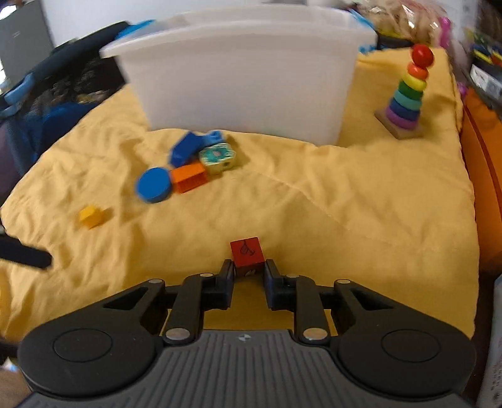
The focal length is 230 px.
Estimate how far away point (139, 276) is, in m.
0.160
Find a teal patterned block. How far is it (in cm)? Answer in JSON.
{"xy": [218, 157], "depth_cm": 21.0}
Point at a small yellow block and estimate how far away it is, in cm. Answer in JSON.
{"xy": [91, 217], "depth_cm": 18.7}
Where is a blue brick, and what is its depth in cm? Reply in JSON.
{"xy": [188, 146], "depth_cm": 20.6}
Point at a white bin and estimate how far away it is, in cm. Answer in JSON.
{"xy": [244, 72], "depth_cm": 17.5}
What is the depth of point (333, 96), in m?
0.173
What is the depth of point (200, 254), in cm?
16.9
